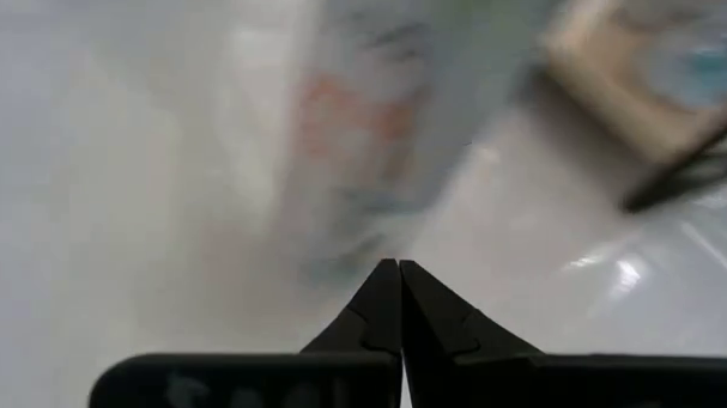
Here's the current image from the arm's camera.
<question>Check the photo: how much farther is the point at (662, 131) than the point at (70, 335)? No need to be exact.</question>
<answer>About 105 mm.</answer>
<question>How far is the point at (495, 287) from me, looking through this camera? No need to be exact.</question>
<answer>Roughly 175 mm.</answer>
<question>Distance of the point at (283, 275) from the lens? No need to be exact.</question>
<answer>Around 150 mm.</answer>
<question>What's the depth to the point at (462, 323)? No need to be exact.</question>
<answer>Roughly 68 mm.</answer>
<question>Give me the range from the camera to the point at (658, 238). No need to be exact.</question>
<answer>I'd say 234 mm.</answer>
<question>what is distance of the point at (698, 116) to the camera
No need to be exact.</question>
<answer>Estimated at 248 mm.</answer>
